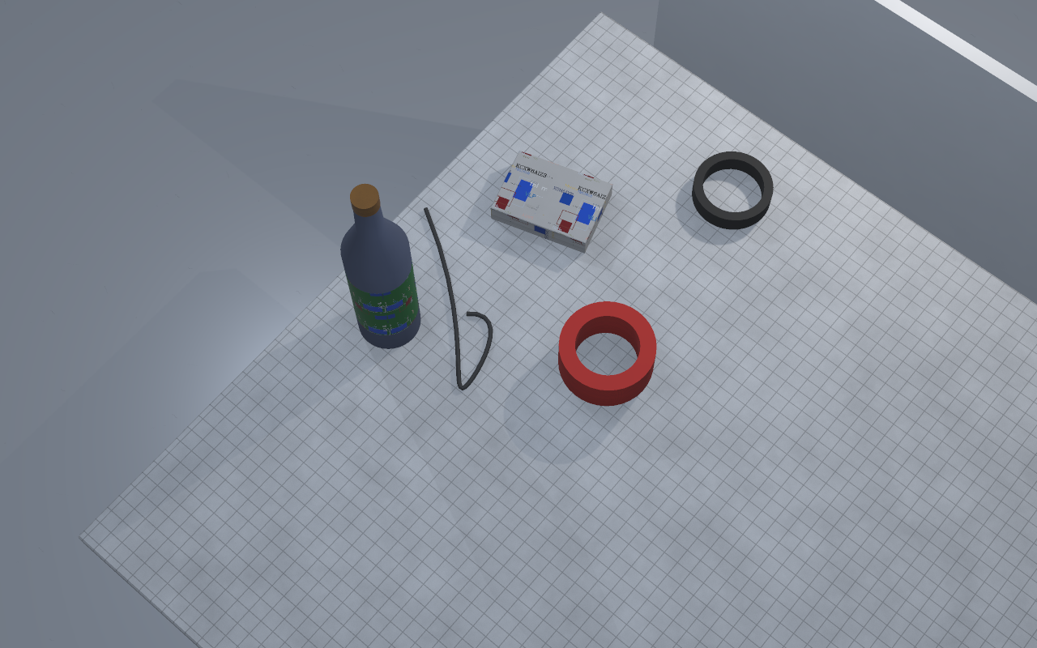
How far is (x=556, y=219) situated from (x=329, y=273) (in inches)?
30.62

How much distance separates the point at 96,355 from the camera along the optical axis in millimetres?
2486

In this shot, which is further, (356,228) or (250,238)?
(250,238)

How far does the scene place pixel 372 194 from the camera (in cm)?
156.2

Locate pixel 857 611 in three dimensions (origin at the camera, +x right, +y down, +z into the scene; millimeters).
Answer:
(376, 318, 1679)

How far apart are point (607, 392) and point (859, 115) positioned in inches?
24.26

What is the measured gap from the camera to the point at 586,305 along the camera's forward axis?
5.864 ft

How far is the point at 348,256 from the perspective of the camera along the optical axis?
5.399ft

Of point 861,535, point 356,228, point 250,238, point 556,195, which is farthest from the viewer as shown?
point 250,238

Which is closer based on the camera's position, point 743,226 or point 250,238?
point 743,226

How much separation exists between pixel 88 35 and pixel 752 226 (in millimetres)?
1438

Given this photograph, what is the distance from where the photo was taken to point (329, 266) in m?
2.55

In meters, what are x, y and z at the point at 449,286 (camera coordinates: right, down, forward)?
(-0.084, -0.046, 1.847)

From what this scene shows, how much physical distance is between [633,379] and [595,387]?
4.5 cm

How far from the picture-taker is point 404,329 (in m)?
1.78

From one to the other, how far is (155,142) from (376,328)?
1.06 metres

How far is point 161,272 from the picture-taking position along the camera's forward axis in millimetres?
2549

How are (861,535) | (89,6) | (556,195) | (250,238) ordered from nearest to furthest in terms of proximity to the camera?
1. (861,535)
2. (556,195)
3. (250,238)
4. (89,6)

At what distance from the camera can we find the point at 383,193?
2.61m

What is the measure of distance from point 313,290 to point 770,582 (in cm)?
110.2

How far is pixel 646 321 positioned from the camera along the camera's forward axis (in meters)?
1.78

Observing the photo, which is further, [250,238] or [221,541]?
[250,238]

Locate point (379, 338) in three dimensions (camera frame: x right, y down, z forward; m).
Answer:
(-0.164, 0.017, 1.792)
